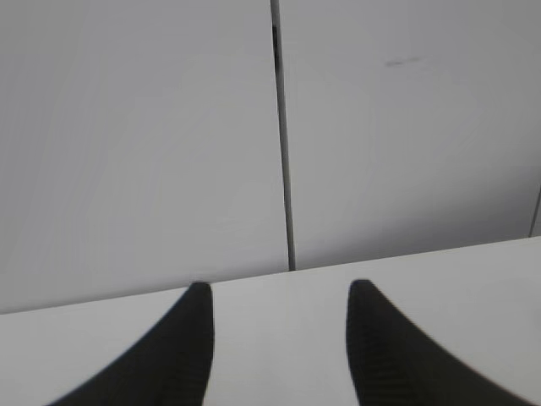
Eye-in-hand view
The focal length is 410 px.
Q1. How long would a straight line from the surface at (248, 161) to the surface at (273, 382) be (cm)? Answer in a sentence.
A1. My estimate is 21.3 centimeters.

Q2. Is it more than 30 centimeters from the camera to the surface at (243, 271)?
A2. yep

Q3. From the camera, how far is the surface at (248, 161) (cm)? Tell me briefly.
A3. 44.1 centimeters, roughly.

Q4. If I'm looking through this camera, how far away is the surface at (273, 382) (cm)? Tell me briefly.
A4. 35.6 centimeters.

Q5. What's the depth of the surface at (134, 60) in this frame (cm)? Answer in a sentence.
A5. That's 38.1 centimeters.

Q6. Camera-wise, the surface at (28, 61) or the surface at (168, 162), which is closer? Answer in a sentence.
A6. The surface at (28, 61) is closer to the camera.

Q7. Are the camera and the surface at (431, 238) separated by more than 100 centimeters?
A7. nope

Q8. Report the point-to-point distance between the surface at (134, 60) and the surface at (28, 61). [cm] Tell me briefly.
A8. About 9.0 centimeters.

